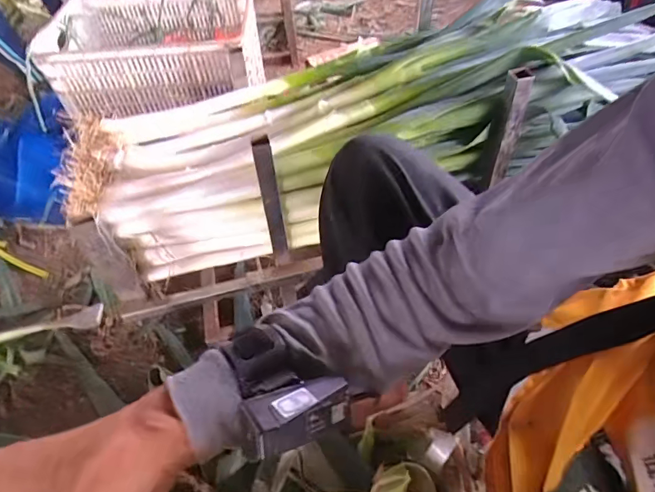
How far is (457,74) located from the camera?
2.082 feet

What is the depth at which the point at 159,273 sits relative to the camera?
72.6cm

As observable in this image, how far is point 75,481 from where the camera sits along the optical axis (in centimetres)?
22.0

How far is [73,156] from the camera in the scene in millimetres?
685

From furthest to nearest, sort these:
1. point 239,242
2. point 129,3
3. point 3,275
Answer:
1. point 129,3
2. point 3,275
3. point 239,242

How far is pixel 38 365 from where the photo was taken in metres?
0.858

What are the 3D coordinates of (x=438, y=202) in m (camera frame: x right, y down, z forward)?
(0.126, -0.049, 0.492)

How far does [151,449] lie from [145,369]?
657 millimetres

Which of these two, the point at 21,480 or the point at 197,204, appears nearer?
the point at 21,480

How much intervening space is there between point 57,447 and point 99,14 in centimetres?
146.4

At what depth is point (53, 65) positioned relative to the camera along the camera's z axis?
1.110m

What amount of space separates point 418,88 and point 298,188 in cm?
23.4

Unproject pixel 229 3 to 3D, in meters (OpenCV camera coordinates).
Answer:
(-0.295, -0.734, 1.348)

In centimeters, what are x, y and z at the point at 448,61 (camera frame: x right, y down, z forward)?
(19.1, -28.8, 68.5)

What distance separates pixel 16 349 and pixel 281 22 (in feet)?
5.480

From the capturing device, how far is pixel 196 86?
1188mm

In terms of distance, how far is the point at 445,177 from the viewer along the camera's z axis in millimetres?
512

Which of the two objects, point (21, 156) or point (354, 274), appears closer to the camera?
point (354, 274)

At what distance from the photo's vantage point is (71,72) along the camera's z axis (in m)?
1.126

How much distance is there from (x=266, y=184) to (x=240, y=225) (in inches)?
4.48

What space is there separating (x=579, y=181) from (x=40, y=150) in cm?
128.6

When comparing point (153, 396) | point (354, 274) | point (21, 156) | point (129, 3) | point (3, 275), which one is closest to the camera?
point (153, 396)

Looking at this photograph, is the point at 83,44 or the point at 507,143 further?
the point at 83,44
